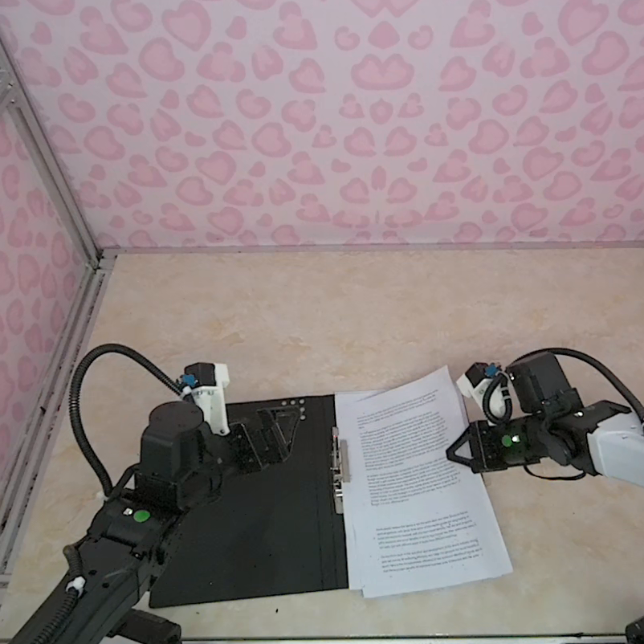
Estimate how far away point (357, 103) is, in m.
1.027
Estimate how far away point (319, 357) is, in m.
1.065
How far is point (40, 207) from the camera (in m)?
1.097
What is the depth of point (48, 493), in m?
0.916
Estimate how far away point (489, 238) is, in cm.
126.2
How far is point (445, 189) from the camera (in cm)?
116.4
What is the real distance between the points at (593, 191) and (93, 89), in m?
0.926
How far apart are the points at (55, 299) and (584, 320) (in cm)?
100.5
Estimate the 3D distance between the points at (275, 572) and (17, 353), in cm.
58.0
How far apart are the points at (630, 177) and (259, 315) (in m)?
0.752
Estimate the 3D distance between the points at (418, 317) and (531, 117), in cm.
40.5
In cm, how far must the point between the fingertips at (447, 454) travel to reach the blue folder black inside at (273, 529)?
27.8
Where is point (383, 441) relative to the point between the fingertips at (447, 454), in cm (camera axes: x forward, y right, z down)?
6.7, -9.1, -0.3
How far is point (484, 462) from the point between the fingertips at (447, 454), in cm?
11.3
